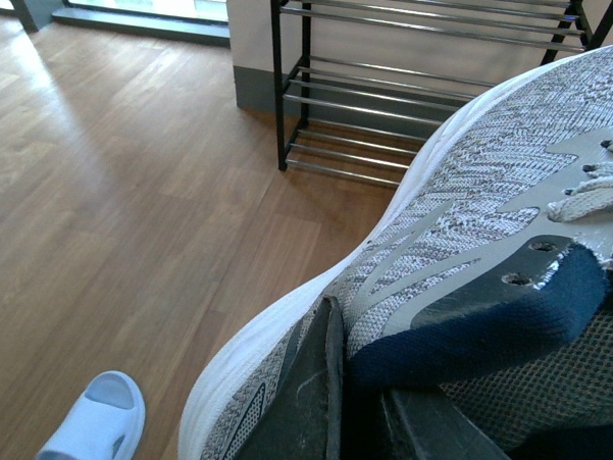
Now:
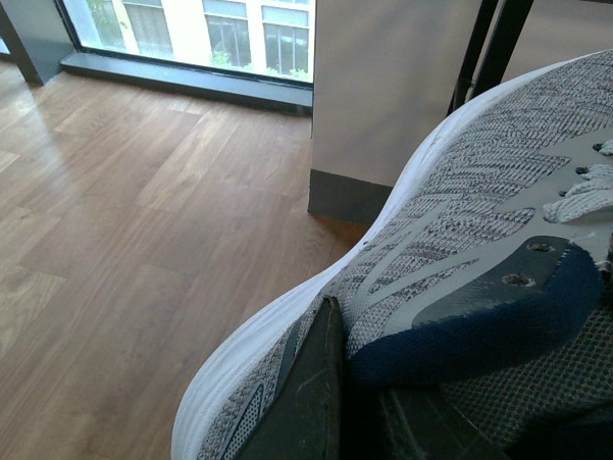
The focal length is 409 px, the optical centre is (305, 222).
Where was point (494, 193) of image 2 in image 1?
moved
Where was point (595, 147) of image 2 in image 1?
moved
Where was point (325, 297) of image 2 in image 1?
on the gripper
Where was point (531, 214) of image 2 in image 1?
moved
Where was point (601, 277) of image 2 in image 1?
on the gripper
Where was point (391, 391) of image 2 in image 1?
on the gripper
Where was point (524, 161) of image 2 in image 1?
moved
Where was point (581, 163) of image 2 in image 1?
moved
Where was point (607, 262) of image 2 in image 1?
on the gripper
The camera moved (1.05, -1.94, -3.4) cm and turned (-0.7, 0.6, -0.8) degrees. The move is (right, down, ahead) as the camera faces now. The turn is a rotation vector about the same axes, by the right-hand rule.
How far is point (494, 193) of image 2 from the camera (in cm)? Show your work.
In image 1: it moved, so can't triangulate
Depth by eye: about 11.0 cm
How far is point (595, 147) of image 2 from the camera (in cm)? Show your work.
In image 1: it moved, so can't triangulate
Depth by eye: about 11.6 cm
